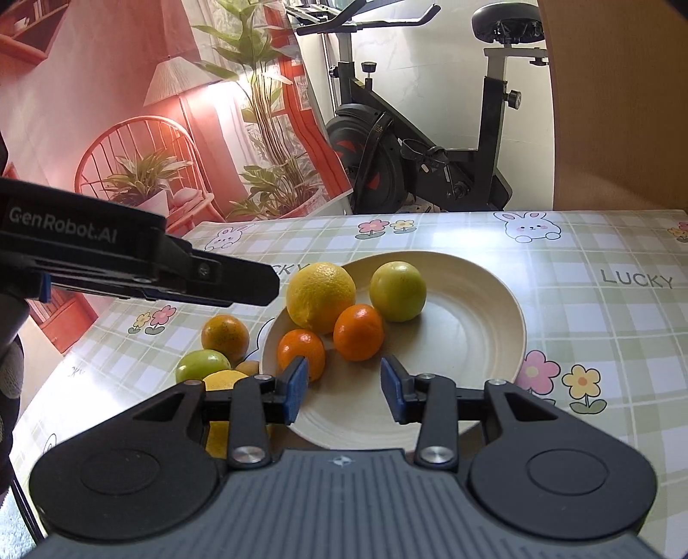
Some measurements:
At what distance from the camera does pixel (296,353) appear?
21.5 centimetres
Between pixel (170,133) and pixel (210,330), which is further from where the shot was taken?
pixel (170,133)
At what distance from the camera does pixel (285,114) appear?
102.3 centimetres
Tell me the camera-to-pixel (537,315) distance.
21.9 centimetres
